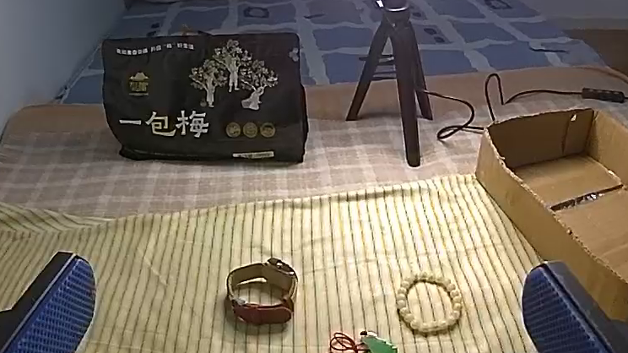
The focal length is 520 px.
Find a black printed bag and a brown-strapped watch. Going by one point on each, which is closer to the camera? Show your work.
Black printed bag: at (205, 109), depth ~ 58.4 cm
Brown-strapped watch: at (262, 305), depth ~ 38.9 cm
Comparison: 38.9 < 58.4
Answer: brown-strapped watch
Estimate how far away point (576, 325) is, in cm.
8.2
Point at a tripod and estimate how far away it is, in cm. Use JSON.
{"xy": [396, 34], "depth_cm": 57.9}
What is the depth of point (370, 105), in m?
0.720
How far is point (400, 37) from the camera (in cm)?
58.0
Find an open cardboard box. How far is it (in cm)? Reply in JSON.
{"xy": [606, 214], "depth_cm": 46.3}
